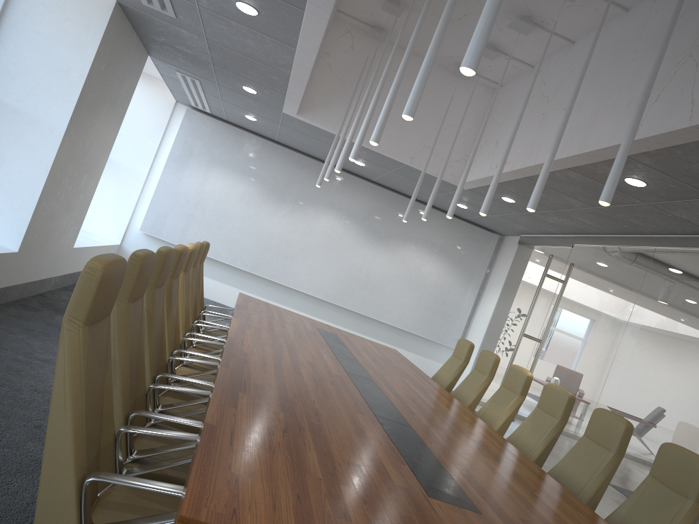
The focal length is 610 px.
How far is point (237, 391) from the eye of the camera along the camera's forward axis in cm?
314

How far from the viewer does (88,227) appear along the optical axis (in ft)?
36.9

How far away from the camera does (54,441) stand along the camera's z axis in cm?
216

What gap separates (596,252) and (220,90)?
19.8 ft

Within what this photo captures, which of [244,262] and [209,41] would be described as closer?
[209,41]

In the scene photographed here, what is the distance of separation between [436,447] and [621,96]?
362 centimetres

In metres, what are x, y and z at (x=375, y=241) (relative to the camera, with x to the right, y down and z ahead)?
(0.52, -0.40, 11.94)

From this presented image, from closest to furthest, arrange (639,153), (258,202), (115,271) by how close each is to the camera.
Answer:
(115,271) < (639,153) < (258,202)

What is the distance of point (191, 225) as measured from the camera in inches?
448

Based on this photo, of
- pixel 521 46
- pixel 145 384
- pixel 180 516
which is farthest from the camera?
pixel 521 46

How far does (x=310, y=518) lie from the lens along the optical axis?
196 cm

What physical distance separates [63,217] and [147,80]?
186 inches

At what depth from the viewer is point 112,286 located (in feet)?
7.76

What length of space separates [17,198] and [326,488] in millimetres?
5623

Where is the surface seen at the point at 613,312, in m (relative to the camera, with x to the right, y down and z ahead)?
(3.47, 0.67, 7.95)

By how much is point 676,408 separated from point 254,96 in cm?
650

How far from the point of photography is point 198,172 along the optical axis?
1136cm

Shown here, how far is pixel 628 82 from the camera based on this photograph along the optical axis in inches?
209

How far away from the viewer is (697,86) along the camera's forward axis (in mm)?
4324

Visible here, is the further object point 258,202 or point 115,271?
point 258,202

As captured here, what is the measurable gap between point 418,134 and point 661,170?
13.5ft

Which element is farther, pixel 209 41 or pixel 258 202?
pixel 258 202

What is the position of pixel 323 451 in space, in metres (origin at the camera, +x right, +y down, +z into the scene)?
(-0.11, 0.85, 2.70)
